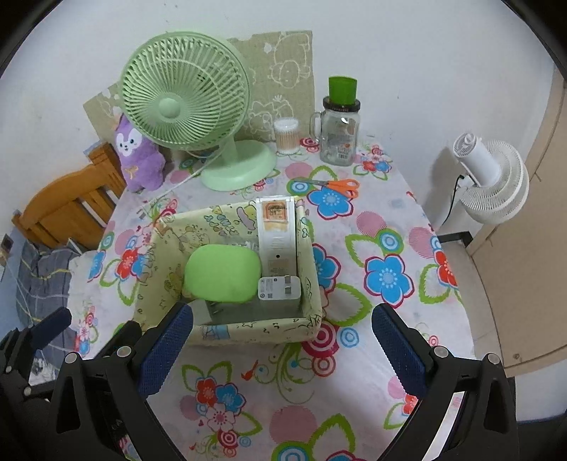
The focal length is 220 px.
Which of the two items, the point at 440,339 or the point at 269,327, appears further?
the point at 440,339

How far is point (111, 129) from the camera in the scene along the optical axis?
39.2cm

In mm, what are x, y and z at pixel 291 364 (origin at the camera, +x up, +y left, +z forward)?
(-149, -11, 240)

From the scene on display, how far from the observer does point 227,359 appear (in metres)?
0.248

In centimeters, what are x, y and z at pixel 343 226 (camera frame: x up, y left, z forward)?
(2.7, -10.0, 34.6)

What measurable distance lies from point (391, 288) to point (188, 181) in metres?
0.462

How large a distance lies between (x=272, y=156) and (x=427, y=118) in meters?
0.478

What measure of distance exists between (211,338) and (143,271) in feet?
0.386

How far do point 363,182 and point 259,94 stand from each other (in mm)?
307

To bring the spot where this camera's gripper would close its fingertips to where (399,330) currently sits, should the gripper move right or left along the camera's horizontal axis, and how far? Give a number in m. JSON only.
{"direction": "right", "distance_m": 0.050}

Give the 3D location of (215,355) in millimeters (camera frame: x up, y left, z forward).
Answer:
(-149, 87, 252)

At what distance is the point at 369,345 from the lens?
0.240 m

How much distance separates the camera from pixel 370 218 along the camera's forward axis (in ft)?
1.146

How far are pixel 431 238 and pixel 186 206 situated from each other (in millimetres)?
471

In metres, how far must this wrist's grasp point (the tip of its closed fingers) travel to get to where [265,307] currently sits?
0.116

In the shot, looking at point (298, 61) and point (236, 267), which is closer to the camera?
point (236, 267)

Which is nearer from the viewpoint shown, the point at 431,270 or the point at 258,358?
the point at 258,358

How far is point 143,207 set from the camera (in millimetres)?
433

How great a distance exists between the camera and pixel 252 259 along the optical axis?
25.7 centimetres

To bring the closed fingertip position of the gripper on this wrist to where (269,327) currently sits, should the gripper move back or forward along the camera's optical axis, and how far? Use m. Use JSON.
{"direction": "forward", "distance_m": 0.047}

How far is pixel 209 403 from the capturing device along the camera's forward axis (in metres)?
0.215

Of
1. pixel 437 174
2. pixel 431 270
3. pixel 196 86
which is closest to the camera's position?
pixel 196 86

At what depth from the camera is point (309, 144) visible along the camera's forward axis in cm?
49.2

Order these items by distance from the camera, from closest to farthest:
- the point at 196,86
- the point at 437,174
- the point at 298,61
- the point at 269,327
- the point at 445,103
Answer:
the point at 269,327 → the point at 196,86 → the point at 298,61 → the point at 445,103 → the point at 437,174

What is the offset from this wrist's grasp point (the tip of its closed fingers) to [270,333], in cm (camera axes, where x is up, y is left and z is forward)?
(-4.3, 1.1, 5.2)

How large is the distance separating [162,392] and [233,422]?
11.1 cm

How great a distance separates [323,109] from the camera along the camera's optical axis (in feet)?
1.489
